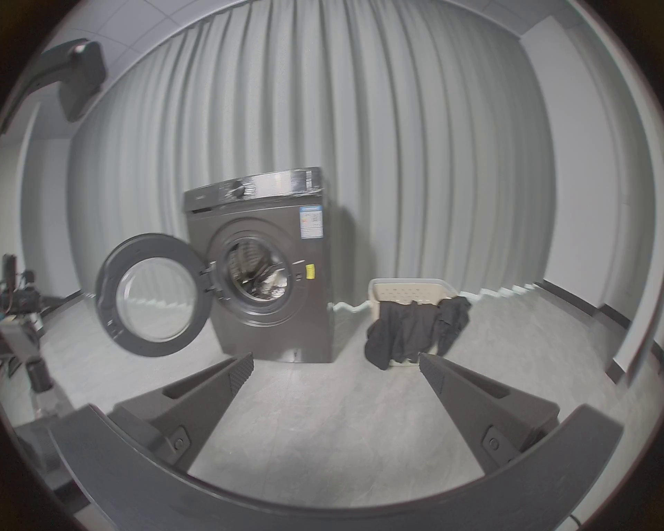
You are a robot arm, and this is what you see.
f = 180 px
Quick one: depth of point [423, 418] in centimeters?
48.3 cm.
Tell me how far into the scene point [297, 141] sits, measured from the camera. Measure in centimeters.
97.8 cm.
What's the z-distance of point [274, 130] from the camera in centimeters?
98.6 cm.
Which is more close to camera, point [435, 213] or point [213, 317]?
Point [213, 317].
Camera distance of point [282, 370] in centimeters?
77.0 cm.
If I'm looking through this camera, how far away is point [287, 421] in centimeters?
51.9 cm.
